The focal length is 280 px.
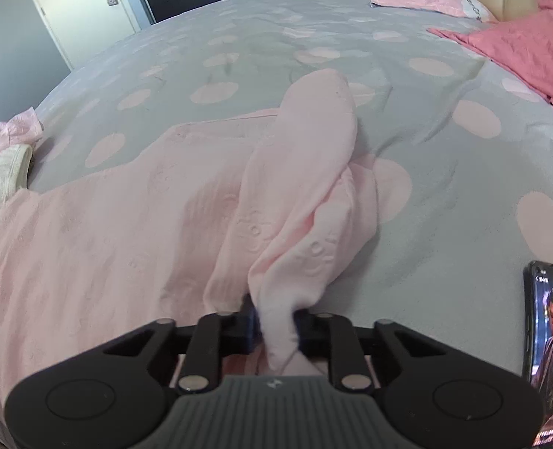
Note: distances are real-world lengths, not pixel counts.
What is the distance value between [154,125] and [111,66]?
69.2cm

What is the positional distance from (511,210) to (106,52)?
1631 mm

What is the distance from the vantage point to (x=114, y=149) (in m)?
0.331

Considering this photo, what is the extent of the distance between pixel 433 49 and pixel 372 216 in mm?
422

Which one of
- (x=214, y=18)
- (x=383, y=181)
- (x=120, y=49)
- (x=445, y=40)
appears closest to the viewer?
(x=383, y=181)

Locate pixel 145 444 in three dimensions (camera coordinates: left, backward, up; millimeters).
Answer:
(24, -34, -40)

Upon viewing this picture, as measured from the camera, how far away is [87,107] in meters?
0.498

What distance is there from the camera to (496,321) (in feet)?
0.436

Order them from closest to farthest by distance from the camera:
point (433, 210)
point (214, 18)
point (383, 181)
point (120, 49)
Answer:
point (433, 210), point (383, 181), point (214, 18), point (120, 49)

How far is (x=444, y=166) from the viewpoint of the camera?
21.0 cm

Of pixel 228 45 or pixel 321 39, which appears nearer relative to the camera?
pixel 321 39

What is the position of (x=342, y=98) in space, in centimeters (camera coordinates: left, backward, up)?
(-4.5, -17.5, 8.8)

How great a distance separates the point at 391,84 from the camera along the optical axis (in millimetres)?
297

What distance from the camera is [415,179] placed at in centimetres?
20.7

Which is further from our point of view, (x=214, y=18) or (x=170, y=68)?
(x=214, y=18)

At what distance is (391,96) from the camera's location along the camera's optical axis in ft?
0.922

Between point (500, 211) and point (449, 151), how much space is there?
76mm

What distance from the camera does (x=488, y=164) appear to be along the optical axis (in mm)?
204

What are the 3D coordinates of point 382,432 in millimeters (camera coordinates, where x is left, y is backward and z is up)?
(-20, -38, -39)

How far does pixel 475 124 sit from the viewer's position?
0.236 m

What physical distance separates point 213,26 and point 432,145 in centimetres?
76.4

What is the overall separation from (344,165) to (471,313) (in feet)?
0.417

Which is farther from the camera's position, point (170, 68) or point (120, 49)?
point (120, 49)
